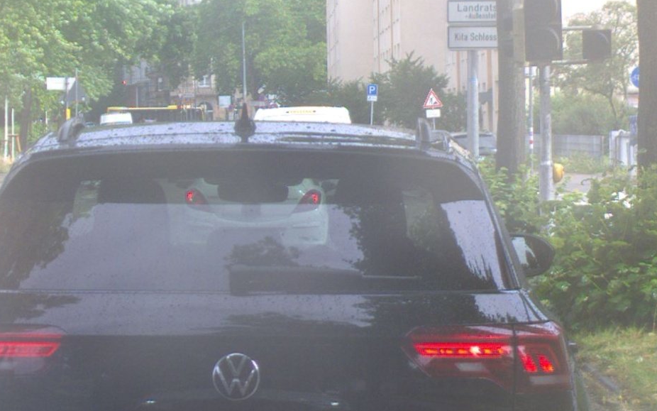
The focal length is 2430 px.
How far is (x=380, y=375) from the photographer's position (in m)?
5.47

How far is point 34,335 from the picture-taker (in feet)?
17.9

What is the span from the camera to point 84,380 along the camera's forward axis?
5.44 m

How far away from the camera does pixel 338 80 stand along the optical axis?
3495 cm

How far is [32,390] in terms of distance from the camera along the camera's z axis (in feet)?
18.0

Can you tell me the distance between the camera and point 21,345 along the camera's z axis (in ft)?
18.2

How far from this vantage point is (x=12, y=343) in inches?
214
